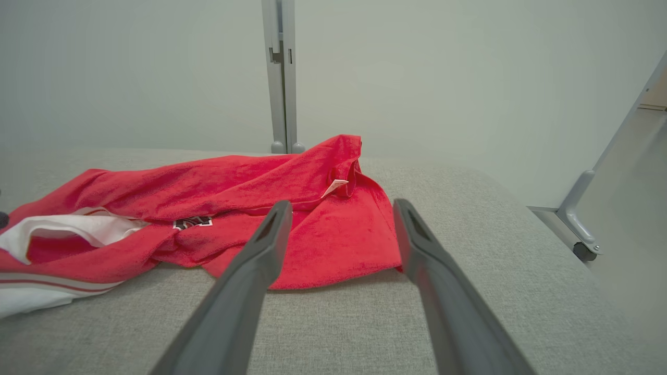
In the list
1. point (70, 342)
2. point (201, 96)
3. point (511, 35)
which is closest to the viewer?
point (70, 342)

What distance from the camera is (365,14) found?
615mm

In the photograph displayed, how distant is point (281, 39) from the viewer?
2.145ft

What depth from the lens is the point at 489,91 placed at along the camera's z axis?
0.693m

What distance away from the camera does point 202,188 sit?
9.86 inches

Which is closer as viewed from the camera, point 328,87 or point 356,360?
point 356,360

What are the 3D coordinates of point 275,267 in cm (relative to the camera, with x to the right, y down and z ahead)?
(-1.9, 2.6, 8.4)

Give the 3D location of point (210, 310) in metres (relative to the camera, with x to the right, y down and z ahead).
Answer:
(-0.029, 0.029, 0.060)

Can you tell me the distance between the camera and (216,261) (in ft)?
0.754

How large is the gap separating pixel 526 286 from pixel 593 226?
3.058 feet

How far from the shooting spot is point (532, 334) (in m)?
0.217

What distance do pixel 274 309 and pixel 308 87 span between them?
625 millimetres

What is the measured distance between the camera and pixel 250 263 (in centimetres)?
7.6

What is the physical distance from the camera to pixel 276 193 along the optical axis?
0.285m

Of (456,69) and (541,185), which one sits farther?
(541,185)

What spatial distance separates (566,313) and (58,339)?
438 mm

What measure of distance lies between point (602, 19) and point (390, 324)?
34.82 inches

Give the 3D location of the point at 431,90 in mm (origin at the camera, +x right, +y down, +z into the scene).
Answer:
(271, -265, 701)

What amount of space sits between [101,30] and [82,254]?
2.476 feet

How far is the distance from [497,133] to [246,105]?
0.742 meters

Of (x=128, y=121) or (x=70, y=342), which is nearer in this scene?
(x=70, y=342)

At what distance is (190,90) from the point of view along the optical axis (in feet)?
2.364

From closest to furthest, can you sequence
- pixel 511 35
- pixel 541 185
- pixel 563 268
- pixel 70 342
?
1. pixel 70 342
2. pixel 563 268
3. pixel 511 35
4. pixel 541 185
